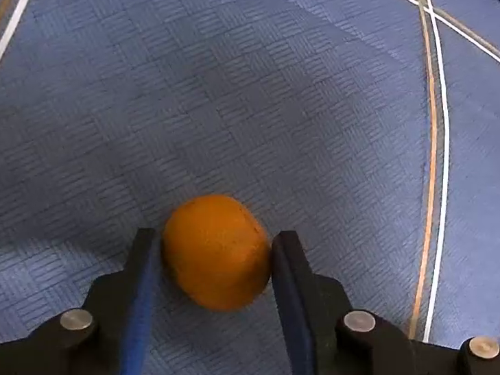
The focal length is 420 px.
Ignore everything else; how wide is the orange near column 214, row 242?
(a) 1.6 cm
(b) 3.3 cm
b
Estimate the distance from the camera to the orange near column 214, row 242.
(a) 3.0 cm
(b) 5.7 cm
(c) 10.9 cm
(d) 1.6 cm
c
